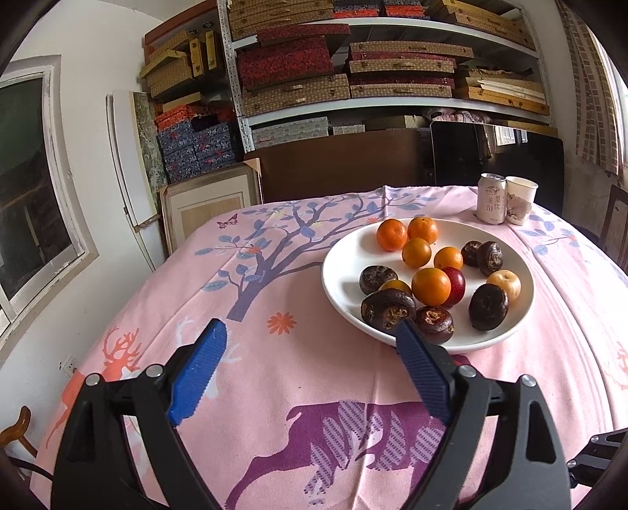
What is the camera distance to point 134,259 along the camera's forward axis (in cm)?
107.9

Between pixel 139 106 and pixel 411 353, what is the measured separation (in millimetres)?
1677

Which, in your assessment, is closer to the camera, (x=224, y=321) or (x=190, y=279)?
(x=224, y=321)

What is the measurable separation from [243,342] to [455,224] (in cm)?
33.5

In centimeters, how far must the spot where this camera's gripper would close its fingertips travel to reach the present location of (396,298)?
8.6

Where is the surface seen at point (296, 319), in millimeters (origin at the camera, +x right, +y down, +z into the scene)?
(-15, 66, 255)

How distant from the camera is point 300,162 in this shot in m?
1.115

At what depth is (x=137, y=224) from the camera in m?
1.106

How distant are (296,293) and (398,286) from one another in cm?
13.0

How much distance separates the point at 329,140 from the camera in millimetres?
1060

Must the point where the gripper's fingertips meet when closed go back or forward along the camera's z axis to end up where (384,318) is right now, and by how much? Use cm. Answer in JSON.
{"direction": "forward", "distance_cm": 5.6}

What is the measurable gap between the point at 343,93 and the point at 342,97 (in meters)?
0.020

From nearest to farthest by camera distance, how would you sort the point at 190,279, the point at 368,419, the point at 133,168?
the point at 368,419, the point at 190,279, the point at 133,168

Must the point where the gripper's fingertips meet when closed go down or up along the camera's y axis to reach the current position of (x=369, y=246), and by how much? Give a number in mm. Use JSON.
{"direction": "up", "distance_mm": 51}

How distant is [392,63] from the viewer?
0.811 metres

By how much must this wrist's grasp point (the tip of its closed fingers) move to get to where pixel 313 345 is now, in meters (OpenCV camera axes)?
(0.003, 0.049, 0.090)

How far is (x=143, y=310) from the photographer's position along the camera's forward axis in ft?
0.956

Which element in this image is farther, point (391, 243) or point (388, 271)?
point (391, 243)

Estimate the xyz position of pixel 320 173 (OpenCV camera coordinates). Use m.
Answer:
(0.046, -0.408, 1.122)

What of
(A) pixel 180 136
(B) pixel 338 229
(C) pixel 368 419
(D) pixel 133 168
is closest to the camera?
(C) pixel 368 419

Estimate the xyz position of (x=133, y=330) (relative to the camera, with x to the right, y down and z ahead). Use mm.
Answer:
(-242, 99, 254)

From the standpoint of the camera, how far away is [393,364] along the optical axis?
0.607 ft

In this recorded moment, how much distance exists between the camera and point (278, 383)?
188 mm

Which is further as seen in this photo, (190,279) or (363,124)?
(363,124)

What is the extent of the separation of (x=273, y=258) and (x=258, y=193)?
0.849 meters

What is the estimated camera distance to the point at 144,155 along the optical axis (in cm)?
109.0

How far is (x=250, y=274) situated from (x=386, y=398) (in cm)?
25.7
